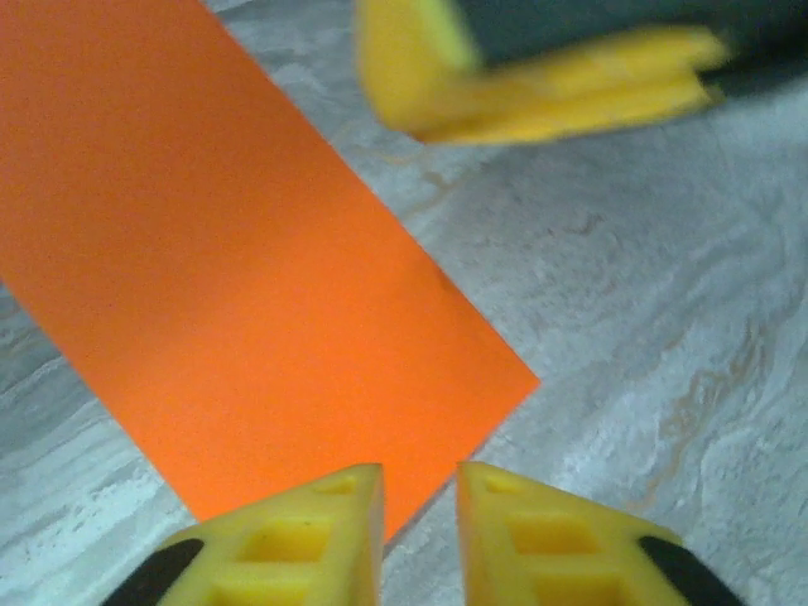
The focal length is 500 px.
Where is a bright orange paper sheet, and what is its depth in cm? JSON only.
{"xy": [254, 316], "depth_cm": 14.6}
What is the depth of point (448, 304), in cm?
15.4
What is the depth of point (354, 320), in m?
0.149
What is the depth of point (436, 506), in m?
0.144
